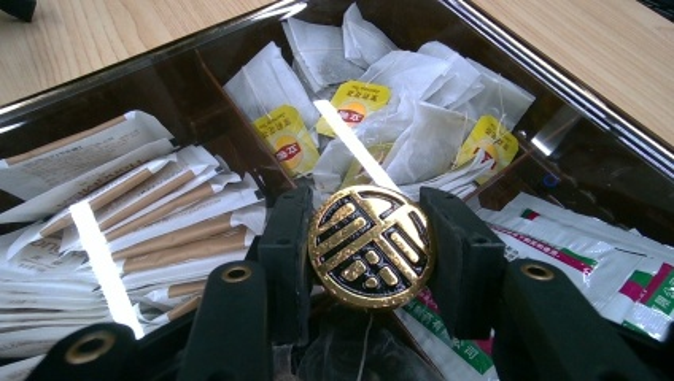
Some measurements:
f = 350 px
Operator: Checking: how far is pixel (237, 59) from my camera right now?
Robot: Approximately 17.0 centimeters.
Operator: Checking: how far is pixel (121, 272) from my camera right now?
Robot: Approximately 11.9 centimeters.
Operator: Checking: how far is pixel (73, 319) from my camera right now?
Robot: Approximately 10.5 centimeters.
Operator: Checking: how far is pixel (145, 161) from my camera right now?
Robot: Approximately 14.6 centimeters.
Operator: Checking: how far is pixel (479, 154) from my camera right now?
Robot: Approximately 13.8 centimeters.
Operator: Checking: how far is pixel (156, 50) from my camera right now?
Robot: Approximately 14.8 centimeters.
